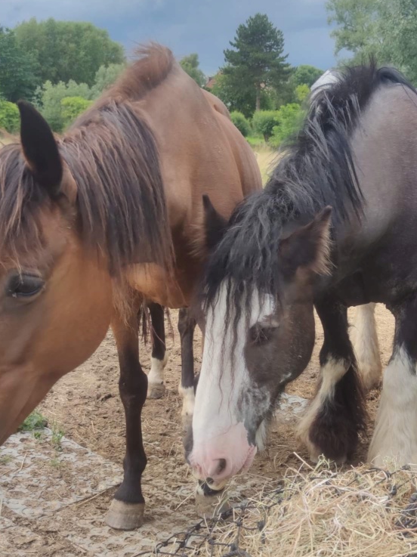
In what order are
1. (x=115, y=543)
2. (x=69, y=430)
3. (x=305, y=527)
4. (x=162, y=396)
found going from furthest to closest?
(x=162, y=396), (x=69, y=430), (x=115, y=543), (x=305, y=527)

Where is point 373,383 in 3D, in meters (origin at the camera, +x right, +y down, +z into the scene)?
(1.38, 0.88, 4.74)

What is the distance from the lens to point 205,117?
3.16 meters

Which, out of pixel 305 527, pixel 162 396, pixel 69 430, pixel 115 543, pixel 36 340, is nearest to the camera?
pixel 305 527

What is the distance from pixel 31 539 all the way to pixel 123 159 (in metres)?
1.78

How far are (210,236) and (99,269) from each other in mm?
540

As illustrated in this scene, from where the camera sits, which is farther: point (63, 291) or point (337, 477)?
point (63, 291)

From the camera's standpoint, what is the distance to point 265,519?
5.35 feet

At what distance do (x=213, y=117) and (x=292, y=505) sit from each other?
91.0 inches

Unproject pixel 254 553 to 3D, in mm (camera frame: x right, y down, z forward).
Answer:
(124, 736, 1498)

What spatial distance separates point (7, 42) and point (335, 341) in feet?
181

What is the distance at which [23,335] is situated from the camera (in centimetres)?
196

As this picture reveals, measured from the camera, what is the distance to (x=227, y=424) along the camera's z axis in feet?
6.97

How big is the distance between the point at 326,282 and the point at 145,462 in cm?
136

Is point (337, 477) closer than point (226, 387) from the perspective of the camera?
Yes

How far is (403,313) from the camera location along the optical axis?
3.01 meters

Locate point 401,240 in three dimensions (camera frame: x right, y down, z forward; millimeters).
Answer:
(957, -185, 2847)

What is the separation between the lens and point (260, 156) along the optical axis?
40.9 feet

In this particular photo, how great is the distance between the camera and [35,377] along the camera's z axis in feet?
6.79

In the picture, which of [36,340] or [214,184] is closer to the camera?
[36,340]

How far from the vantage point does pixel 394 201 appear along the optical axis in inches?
110

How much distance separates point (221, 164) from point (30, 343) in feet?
5.09

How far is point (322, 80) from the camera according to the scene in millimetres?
3700
